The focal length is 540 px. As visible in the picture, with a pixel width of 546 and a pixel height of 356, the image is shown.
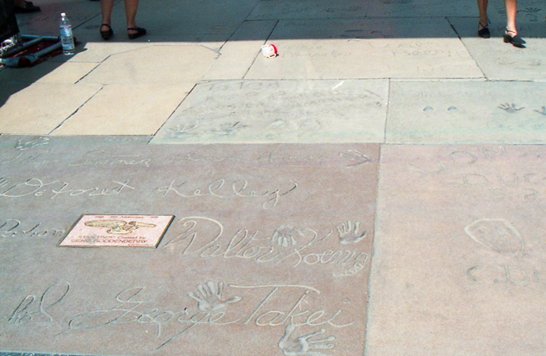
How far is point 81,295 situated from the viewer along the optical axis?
260cm

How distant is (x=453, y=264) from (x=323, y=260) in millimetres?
634

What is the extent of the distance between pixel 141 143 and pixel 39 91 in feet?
5.82

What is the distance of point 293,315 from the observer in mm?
2385

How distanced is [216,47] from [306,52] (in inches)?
42.4

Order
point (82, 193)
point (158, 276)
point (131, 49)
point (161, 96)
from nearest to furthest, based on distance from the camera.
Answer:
1. point (158, 276)
2. point (82, 193)
3. point (161, 96)
4. point (131, 49)

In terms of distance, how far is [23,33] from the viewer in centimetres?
697

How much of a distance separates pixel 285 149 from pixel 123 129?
1.37 meters

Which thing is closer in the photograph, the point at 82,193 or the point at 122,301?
the point at 122,301

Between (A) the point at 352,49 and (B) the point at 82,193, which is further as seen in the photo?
(A) the point at 352,49

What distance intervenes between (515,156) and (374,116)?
1131 mm

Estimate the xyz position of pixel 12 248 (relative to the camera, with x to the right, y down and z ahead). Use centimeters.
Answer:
(-142, 39, 297)

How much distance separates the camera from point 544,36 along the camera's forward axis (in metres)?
5.65

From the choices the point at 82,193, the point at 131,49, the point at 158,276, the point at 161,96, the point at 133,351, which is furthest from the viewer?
the point at 131,49

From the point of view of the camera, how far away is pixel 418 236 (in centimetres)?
283

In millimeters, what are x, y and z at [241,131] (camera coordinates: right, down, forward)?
(-236, -351, 4106)

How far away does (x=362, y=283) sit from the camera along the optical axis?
2.55 meters

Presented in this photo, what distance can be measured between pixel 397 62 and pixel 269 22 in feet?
7.26

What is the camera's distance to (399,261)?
2.67m

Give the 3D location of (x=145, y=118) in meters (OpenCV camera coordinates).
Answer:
(-1.04, -0.49, 4.45)

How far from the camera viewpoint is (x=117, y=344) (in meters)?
2.31

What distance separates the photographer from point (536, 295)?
238cm

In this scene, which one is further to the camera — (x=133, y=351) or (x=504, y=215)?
(x=504, y=215)
